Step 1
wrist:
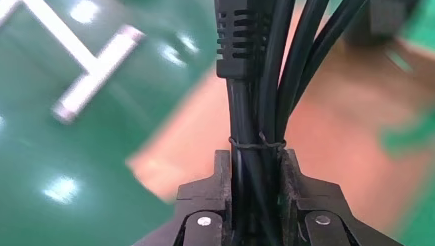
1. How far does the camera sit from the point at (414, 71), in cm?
49.6
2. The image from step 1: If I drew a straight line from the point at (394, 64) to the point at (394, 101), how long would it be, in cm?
5.1
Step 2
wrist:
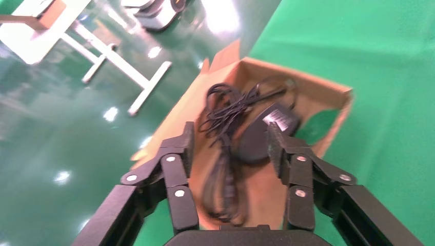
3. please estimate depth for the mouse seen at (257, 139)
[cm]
34.4
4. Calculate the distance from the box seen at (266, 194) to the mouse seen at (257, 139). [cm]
8.4
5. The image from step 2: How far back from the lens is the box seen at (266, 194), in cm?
32.8
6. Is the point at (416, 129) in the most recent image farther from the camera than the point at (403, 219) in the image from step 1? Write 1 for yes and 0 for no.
0
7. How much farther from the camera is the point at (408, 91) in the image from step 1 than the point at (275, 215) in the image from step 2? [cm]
18.1
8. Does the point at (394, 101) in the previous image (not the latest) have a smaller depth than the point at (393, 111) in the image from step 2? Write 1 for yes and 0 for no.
0
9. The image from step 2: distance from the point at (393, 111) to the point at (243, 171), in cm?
22.6
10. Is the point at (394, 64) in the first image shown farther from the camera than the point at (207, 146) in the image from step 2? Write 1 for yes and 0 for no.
1
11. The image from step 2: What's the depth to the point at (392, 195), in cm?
26.9
